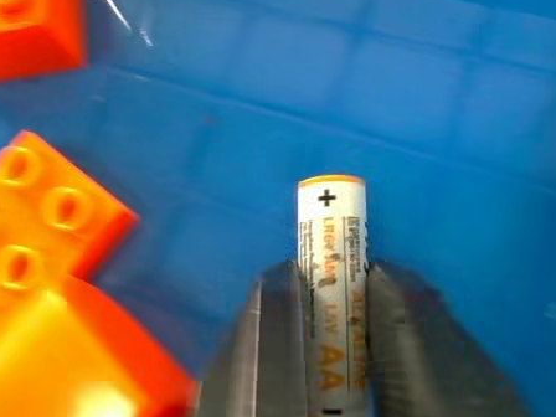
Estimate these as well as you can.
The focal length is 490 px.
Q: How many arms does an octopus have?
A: An octopus has eight arms.
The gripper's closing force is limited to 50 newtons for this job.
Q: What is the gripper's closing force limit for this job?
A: The closing force limit is 50 newtons.
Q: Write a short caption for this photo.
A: A gripper with a battery between its fingers, over a blue surface beside bright building blocks.
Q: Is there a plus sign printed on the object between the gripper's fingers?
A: Yes, a black plus sign is printed near its top end.
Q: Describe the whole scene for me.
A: A white AA battery with orange lettering sits between two blurry dark gripper fingers at the bottom of the view. Bright orange and yellow toy-like blocks are on the left. The background is a blue surface with faint grid lines.
Q: If I'm looking through this camera, how far away is the battery at (331, 297) (centimeters)?
A: Roughly 9.2 centimeters.
Q: What is the distance between the camera and the point at (158, 137) (centimeters)?
A: I'd say 12.2 centimeters.
